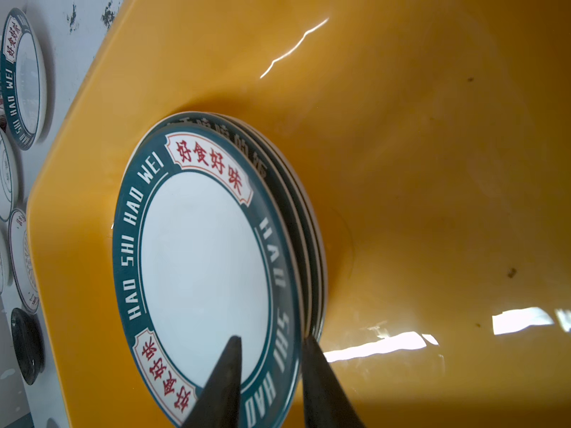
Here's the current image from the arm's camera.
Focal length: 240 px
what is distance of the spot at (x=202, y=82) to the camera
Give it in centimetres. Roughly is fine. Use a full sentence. The spot at (x=202, y=82) has a depth from the camera of 14 centimetres.
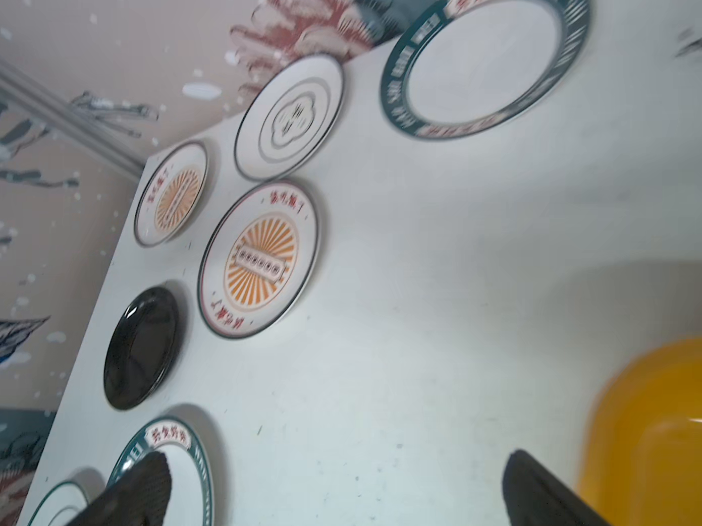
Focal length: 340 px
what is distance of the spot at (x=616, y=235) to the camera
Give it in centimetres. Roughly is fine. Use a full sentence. The spot at (x=616, y=235) has a depth from the camera of 23 centimetres.
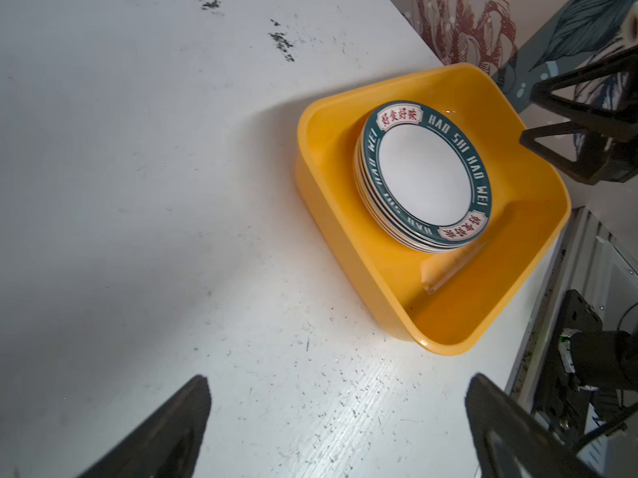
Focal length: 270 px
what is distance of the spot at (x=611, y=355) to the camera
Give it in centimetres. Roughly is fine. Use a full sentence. The spot at (x=611, y=355) has a depth from the camera of 29 centimetres.
